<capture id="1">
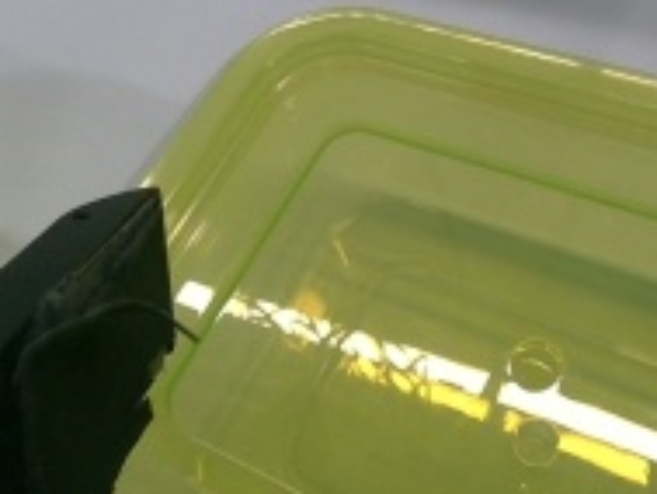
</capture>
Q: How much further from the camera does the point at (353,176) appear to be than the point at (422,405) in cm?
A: about 3.2 centimeters
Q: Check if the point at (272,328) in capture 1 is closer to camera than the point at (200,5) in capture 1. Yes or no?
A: yes
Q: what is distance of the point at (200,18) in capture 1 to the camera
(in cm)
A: about 23.5 centimeters
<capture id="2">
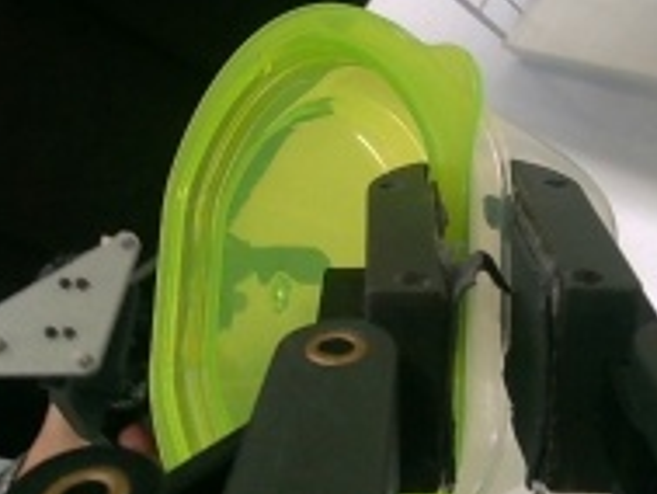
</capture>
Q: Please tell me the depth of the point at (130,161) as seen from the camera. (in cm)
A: about 129.3 centimeters
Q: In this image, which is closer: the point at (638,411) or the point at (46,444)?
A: the point at (638,411)
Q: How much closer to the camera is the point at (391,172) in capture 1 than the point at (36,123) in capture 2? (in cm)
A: 101.4 centimeters
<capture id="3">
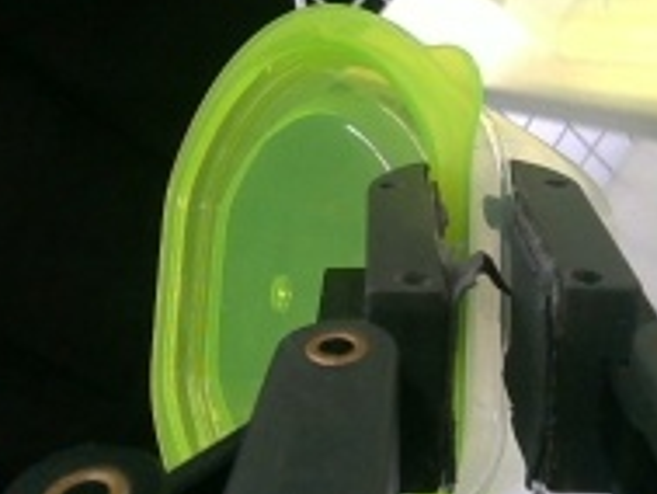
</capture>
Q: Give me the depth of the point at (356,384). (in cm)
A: about 7.1 centimeters
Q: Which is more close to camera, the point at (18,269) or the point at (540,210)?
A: the point at (540,210)
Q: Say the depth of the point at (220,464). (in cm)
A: about 7.1 centimeters
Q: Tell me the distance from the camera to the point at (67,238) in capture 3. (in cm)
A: about 127.4 centimeters
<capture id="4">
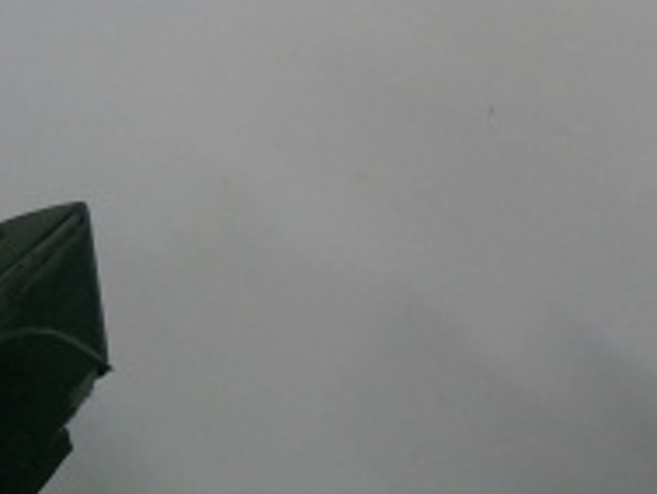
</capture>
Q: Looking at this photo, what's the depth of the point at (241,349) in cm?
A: about 14.4 centimeters
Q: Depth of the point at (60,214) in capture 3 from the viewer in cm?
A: about 125.6 centimeters
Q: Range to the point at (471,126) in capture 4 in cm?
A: about 15.6 centimeters
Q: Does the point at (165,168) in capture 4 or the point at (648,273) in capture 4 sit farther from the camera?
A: the point at (165,168) in capture 4
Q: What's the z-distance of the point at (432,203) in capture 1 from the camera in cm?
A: about 18.4 centimeters
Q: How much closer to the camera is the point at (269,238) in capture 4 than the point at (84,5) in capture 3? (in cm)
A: 100.0 centimeters
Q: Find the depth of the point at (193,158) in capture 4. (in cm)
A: about 16.3 centimeters
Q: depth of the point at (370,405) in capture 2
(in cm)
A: about 6.8 centimeters
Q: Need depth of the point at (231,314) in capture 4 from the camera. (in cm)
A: about 14.7 centimeters
